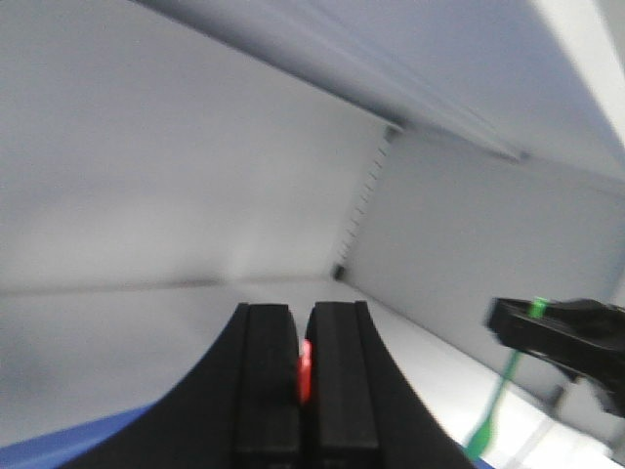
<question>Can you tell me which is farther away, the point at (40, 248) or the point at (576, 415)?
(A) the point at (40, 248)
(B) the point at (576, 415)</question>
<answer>(B) the point at (576, 415)</answer>
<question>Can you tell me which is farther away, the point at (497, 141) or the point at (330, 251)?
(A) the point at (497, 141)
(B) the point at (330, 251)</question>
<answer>(B) the point at (330, 251)</answer>
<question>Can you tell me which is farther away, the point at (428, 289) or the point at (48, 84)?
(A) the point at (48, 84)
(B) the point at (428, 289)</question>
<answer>(B) the point at (428, 289)</answer>
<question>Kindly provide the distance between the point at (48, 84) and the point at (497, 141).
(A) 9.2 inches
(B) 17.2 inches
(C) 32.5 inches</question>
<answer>(B) 17.2 inches</answer>
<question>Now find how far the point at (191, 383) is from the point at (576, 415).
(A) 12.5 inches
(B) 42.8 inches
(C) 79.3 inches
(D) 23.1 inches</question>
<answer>(D) 23.1 inches</answer>
